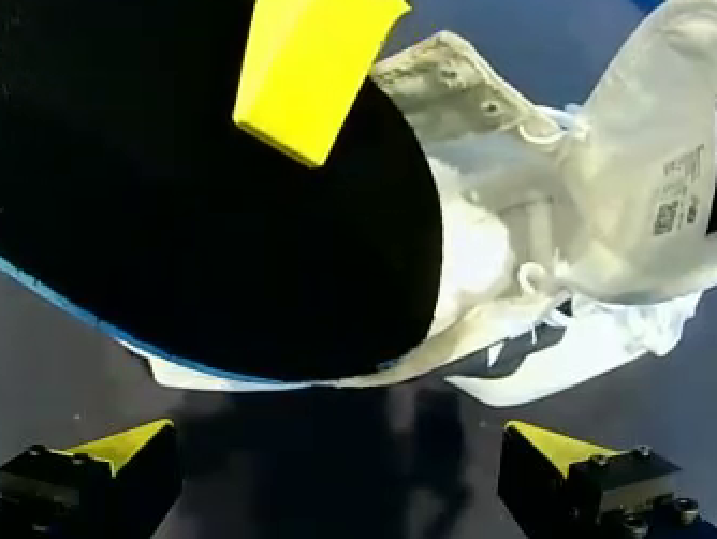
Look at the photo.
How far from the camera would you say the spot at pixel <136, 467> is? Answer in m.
0.077 m.
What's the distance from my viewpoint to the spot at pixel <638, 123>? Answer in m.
0.098 m.
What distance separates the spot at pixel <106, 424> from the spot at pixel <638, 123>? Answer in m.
0.239 m.
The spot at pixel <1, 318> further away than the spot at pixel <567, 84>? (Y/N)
N.
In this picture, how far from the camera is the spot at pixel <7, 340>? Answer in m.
0.185 m.
